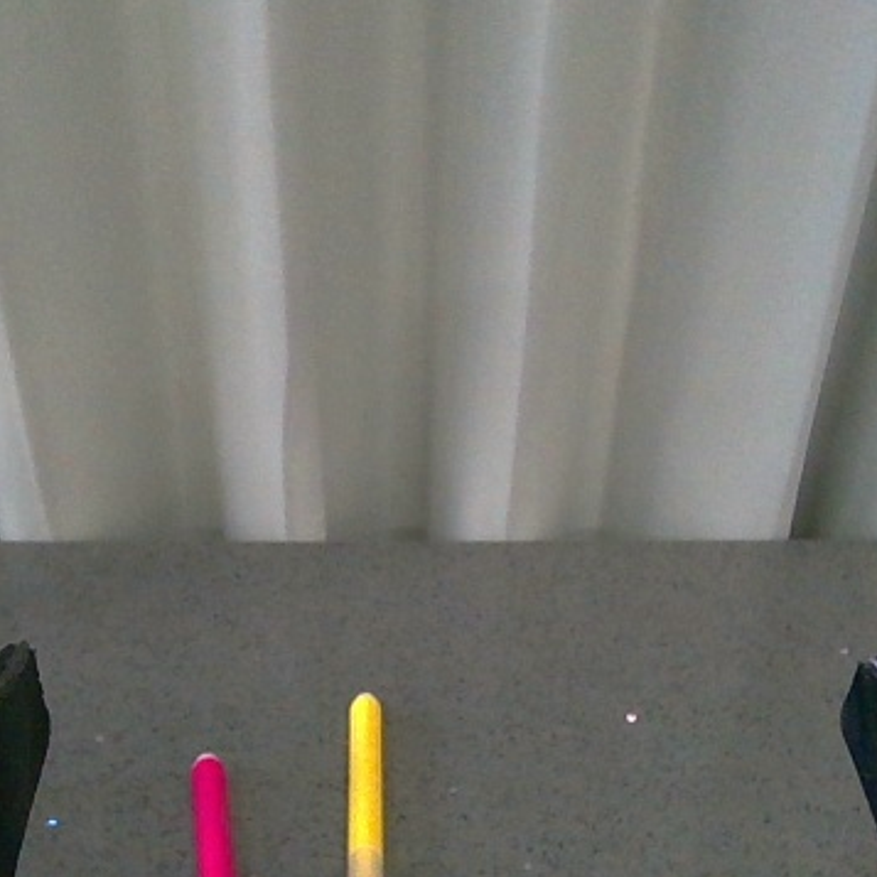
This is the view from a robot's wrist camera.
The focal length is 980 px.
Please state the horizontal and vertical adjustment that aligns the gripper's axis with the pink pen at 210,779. Left: 73 millimeters; down: 283 millimeters.
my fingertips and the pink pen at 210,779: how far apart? 377 millimeters.
